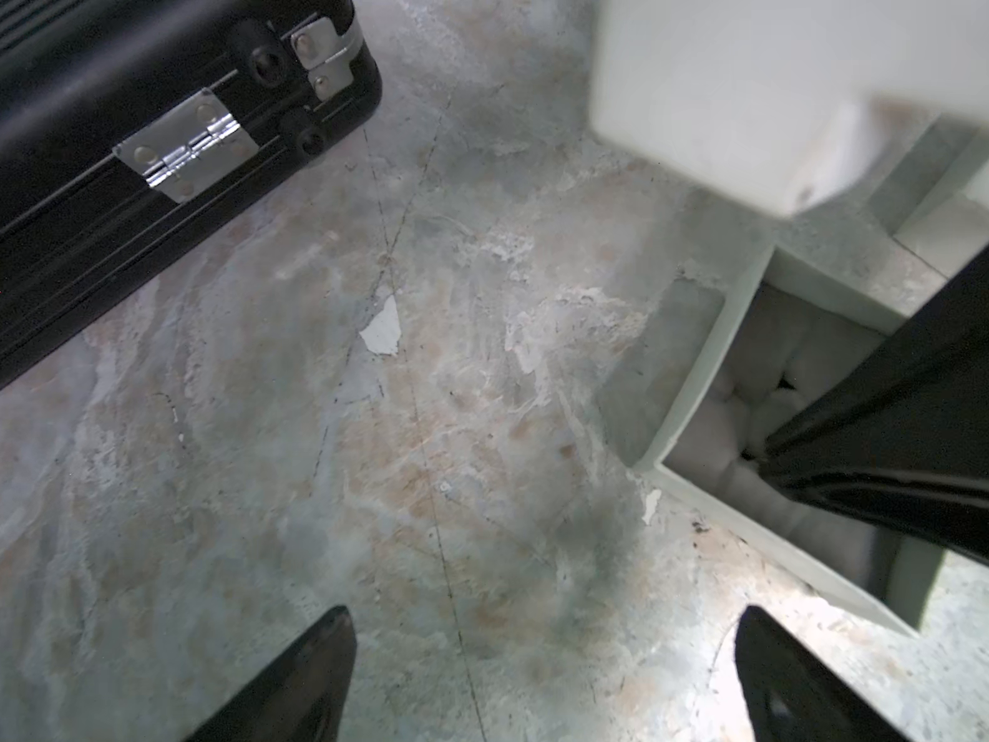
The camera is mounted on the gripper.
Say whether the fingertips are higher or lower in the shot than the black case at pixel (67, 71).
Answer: lower
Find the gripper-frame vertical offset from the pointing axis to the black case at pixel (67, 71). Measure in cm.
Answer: up 10.7
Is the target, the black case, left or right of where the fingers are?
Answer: left
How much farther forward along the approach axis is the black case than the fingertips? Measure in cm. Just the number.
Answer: 7.0
